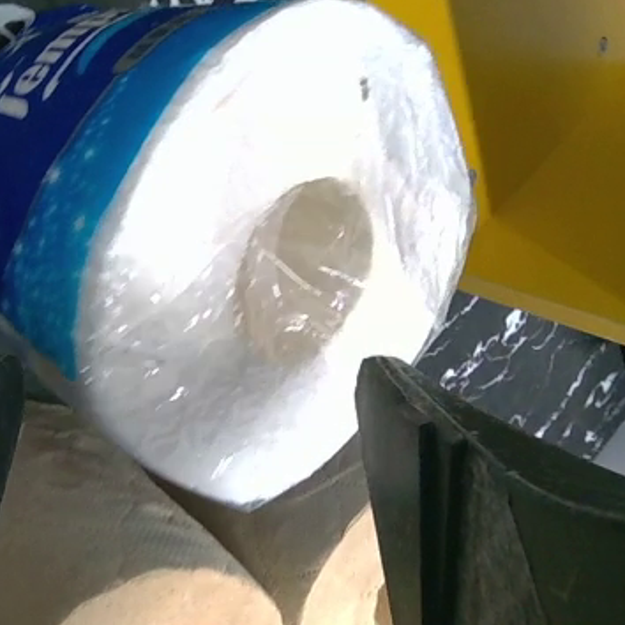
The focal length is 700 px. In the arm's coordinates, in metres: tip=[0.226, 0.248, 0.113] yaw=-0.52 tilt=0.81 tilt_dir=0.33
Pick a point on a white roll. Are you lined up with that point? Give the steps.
White roll: at (279, 237)
Going straight down, the gripper lands at: (189, 367)
Offset right in the image: about 0.016 m
Offset up in the image: about 0.029 m
Image right, in the arm's axes = (cos(yaw), sin(yaw)) = (cos(-0.52), sin(-0.52)) = (0.868, -0.497)
Image up, in the arm's axes = (-sin(yaw), cos(yaw)) = (0.497, 0.868)
Move = offset right * image right + offset up * image up = 0.016 * (0.868, -0.497) + 0.029 * (0.497, 0.868) = (0.028, 0.017) m
New position = tip + move = (0.226, 0.248) + (0.028, 0.017) = (0.254, 0.265) m
Distance to move = sqrt(0.028^2 + 0.017^2) = 0.033 m
Lined up (within 0.02 m)? 0.033 >= 0.02, so no
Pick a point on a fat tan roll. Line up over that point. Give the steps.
Fat tan roll: at (110, 601)
Going straight down, the gripper lands at: (189, 367)
Offset right in the image: about -0.023 m
Offset up in the image: about -0.047 m
Image right, in the arm's axes = (cos(yaw), sin(yaw)) = (cos(-0.52), sin(-0.52)) = (0.868, -0.497)
Image up, in the arm's axes = (-sin(yaw), cos(yaw)) = (0.497, 0.868)
Move = offset right * image right + offset up * image up = -0.023 * (0.868, -0.497) + (-0.047) * (0.497, 0.868) = (-0.043, -0.029) m
New position = tip + move = (0.226, 0.248) + (-0.043, -0.029) = (0.183, 0.219) m
Distance to move = sqrt((-0.043)^2 + (-0.029)^2) = 0.052 m
Lined up before moving (within 0.02 m)? 0.052 >= 0.02, so no
